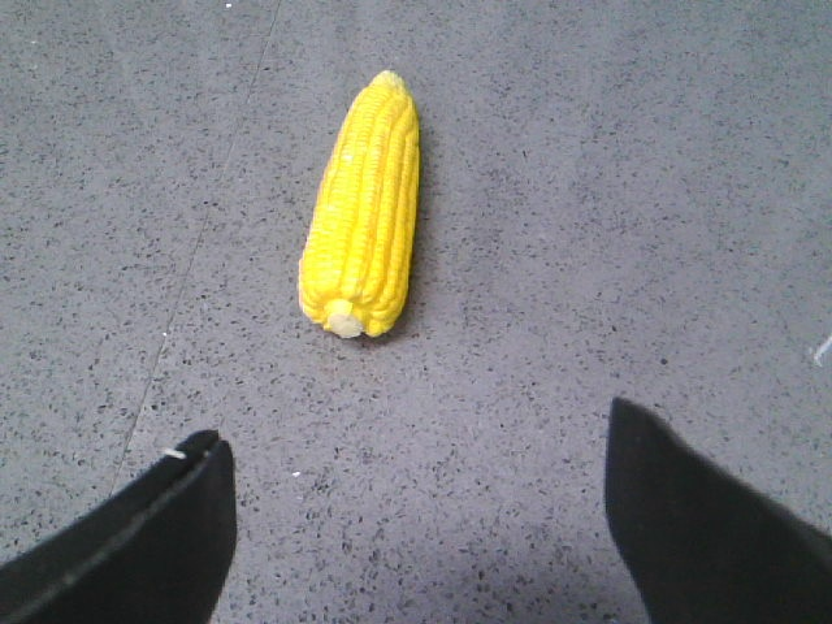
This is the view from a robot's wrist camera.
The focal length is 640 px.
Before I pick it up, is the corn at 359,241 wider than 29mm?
yes
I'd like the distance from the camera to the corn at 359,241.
284mm
